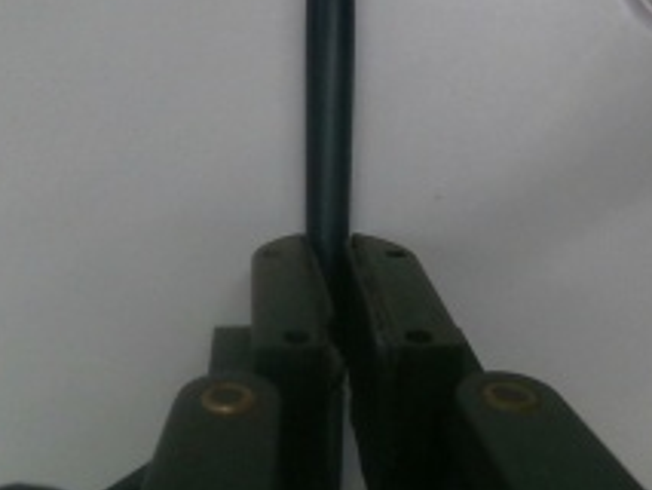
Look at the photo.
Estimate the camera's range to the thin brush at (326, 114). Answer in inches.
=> Depth: 4.3 inches.
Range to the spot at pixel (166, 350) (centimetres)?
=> About 10.9 centimetres from the camera.
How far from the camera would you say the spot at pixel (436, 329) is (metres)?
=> Somewhere near 0.076 metres.
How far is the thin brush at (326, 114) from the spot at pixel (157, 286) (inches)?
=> About 1.6 inches, straight-line.
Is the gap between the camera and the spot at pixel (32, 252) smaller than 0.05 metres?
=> No
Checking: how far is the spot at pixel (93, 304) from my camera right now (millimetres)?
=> Its depth is about 108 millimetres.
